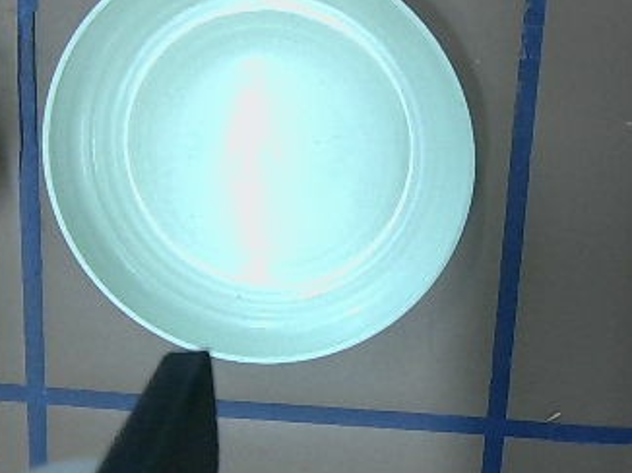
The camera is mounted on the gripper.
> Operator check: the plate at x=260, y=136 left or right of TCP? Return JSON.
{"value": "left"}
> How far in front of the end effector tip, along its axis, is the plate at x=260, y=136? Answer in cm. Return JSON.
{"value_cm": 27.4}
